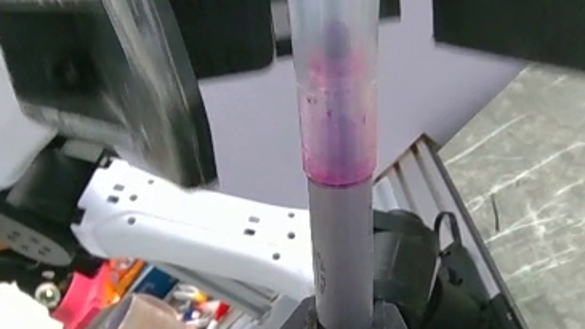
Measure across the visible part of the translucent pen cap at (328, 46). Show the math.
Physical span ≈ 1.2 cm
Endpoints: (292, 46), (375, 46)
Span in the image = 375 - 292 = 83 px
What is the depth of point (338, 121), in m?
0.093
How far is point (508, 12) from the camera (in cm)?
13.8
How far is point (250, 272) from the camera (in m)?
0.458
